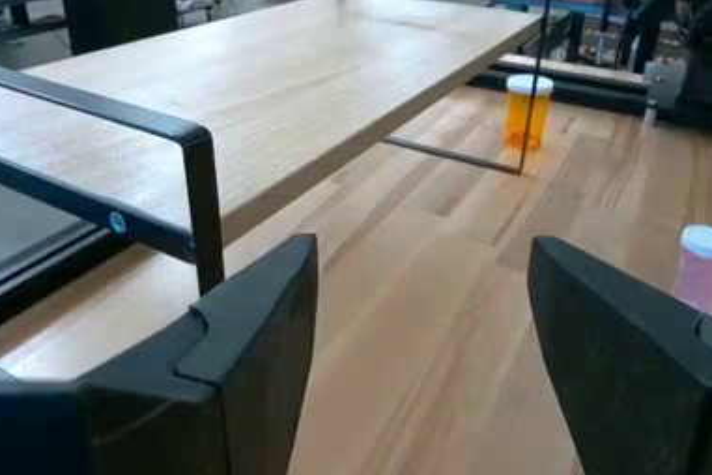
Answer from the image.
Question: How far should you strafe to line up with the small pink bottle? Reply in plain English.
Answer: That's 17.5 cm right.

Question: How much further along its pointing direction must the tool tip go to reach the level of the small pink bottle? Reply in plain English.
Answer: Close to 21.1 cm.

